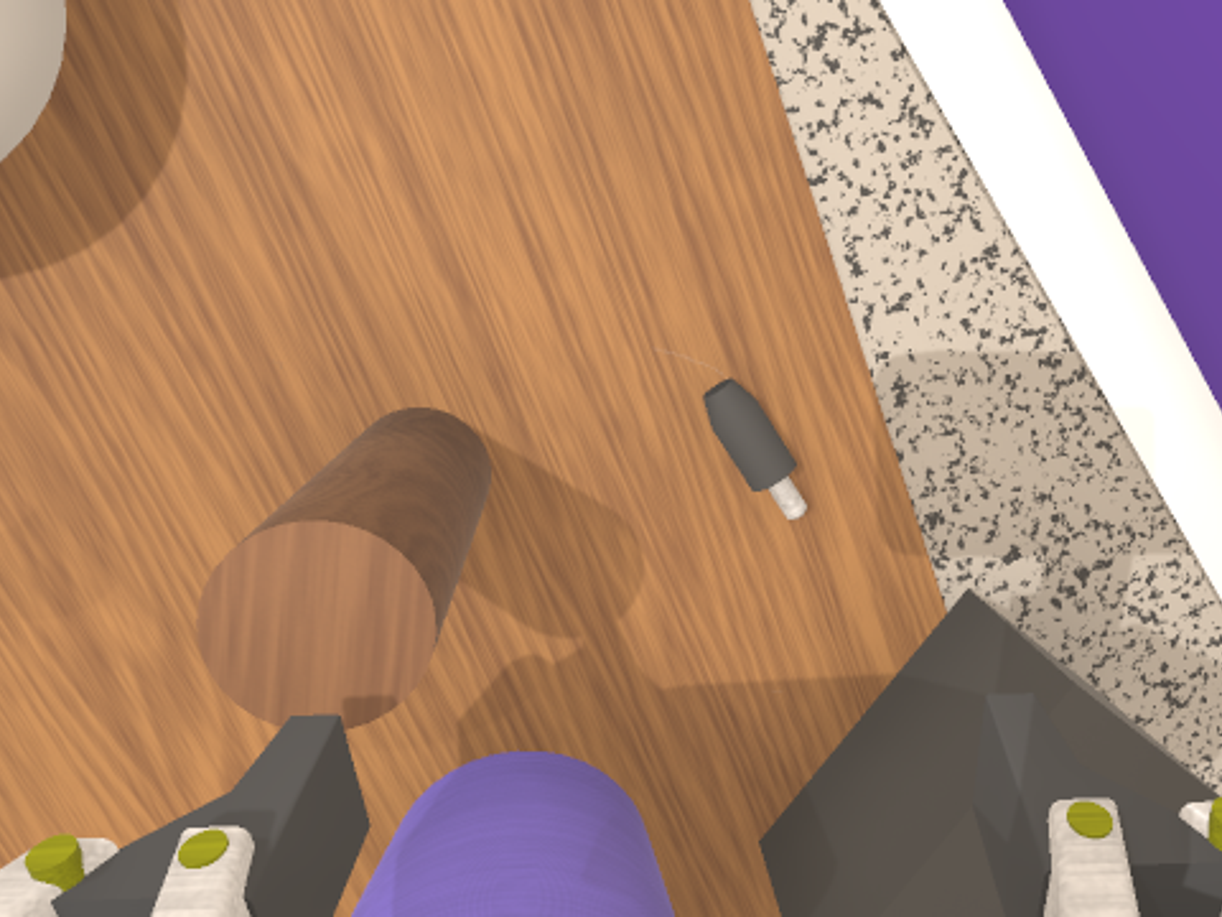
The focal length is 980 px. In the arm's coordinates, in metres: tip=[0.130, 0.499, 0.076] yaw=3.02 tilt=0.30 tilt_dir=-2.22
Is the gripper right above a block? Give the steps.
Block: at (920, 767)
Spot straight below the gripper: (627, 530)
Offset right in the image ≈ 0.060 m
Offset up in the image ≈ -0.048 m
Image right, in the arm's axes = (cos(yaw), sin(yaw)) = (cos(3.02), sin(3.02)) = (-0.993, 0.121)
Image up, in the arm's axes = (-sin(yaw), cos(yaw)) = (-0.121, -0.993)
Move = offset right × image right + offset up × image up = 0.060 × (-0.993, 0.121) + (-0.048) × (-0.121, -0.993) = (-0.054, 0.055) m
New position = tip + move = (0.130, 0.499) + (-0.054, 0.055) = (0.076, 0.554) m
Distance to move = √((-0.054)² + 0.055²) = 0.077 m
Lined up (within 0.02 m)? 0.077 ≥ 0.02, so no
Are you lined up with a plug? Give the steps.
Plug: at (754, 444)
Spot straight below the gripper: (627, 530)
Offset right in the image ≈ 0.029 m
Offset up in the image ≈ 0.022 m
Image right, in the arm's axes = (cos(yaw), sin(yaw)) = (cos(3.02), sin(3.02)) = (-0.993, 0.121)
Image up, in the arm's axes = (-sin(yaw), cos(yaw)) = (-0.121, -0.993)
Move = offset right × image right + offset up × image up = 0.029 × (-0.993, 0.121) + 0.022 × (-0.121, -0.993) = (-0.031, -0.018) m
New position = tip + move = (0.130, 0.499) + (-0.031, -0.018) = (0.099, 0.481) m
Distance to move = √((-0.031)² + (-0.018)²) = 0.036 m
Lined up (within 0.02 m)? 0.036 ≥ 0.02, so no
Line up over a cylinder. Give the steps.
Cylinder: at (350, 576)
Spot straight below the gripper: (627, 530)
Offset right in the image ≈ -0.039 m
Offset up in the image ≈ 0.023 m (as if seen from straight overhead; perspective puts the point's pixel below the landing spot)
Image right, in the arm's axes = (cos(yaw), sin(yaw)) = (cos(3.02), sin(3.02)) = (-0.993, 0.121)
Image up, in the arm's axes = (-sin(yaw), cos(yaw)) = (-0.121, -0.993)
Move = offset right × image right + offset up × image up = -0.039 × (-0.993, 0.121) + 0.023 × (-0.121, -0.993) = (0.036, -0.028) m
New position = tip + move = (0.130, 0.499) + (0.036, -0.028) = (0.166, 0.471) m
Distance to move = √(0.036² + (-0.028)²) = 0.046 m
Lined up before moving (within 0.02 m)? 0.046 ≥ 0.02, so no
